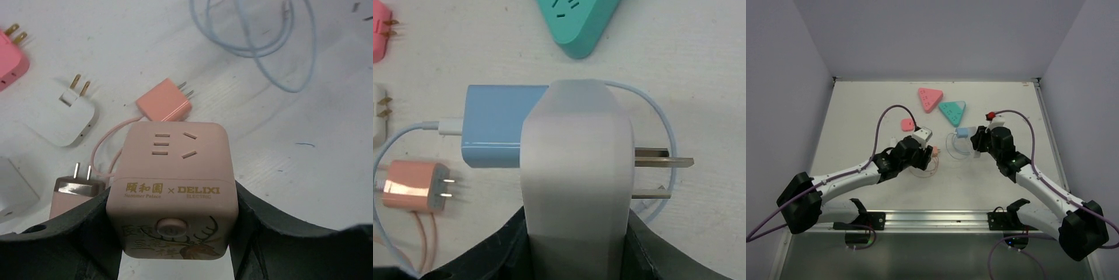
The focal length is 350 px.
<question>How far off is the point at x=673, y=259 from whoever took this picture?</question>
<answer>8.7cm.</answer>
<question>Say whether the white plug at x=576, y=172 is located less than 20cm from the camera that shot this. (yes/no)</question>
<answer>Yes.</answer>
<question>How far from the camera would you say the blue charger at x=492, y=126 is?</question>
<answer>17.4cm.</answer>
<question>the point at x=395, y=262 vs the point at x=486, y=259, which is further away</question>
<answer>The point at x=395, y=262.</answer>
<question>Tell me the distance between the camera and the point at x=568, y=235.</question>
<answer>10.1cm.</answer>
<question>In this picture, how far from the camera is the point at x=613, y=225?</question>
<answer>9.8cm.</answer>
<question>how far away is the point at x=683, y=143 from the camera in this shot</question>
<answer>27.1cm.</answer>
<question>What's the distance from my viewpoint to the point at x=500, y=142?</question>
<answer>17.1cm.</answer>
